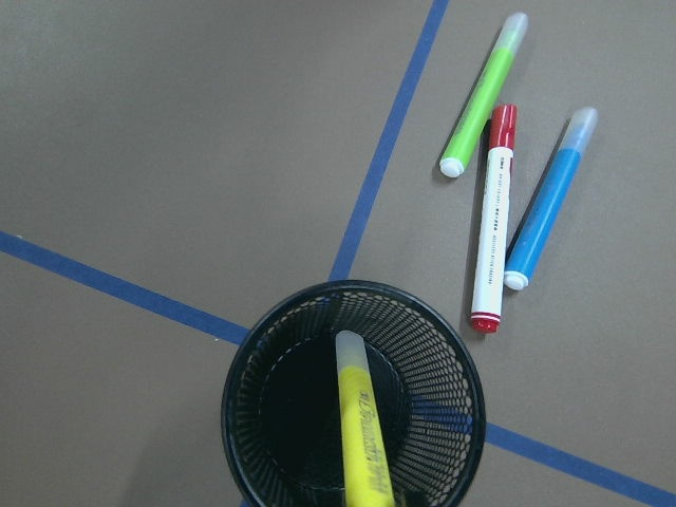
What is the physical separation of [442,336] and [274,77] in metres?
0.21

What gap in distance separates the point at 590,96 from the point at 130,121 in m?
0.30

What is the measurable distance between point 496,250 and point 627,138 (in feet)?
0.44

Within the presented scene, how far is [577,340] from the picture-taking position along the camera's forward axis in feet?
0.92

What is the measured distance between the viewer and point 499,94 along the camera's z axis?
0.33 m

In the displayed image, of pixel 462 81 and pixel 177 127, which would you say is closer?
pixel 177 127

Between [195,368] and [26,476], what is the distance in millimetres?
92

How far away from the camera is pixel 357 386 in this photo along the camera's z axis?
208mm

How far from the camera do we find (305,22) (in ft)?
1.08

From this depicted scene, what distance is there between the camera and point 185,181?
0.943 feet

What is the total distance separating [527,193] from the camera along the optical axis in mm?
306

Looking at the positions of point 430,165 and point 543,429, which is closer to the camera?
point 543,429

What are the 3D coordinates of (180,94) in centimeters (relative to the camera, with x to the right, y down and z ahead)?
(-9.8, -10.0, 30.5)

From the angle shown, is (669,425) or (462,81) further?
(462,81)

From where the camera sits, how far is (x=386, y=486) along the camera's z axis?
0.15 metres

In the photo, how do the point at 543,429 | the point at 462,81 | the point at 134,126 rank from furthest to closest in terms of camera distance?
the point at 462,81 → the point at 134,126 → the point at 543,429

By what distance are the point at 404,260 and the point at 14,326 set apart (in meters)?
0.21

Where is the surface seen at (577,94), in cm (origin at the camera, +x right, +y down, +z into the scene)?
(16.2, -10.9, 33.1)

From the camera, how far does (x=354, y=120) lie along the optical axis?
0.31 metres

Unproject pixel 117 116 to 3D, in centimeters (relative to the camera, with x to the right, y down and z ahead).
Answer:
(-13.3, -8.4, 29.6)

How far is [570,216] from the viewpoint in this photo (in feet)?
0.99

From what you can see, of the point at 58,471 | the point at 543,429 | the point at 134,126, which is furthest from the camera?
the point at 134,126

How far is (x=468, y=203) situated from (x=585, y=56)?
0.15 m
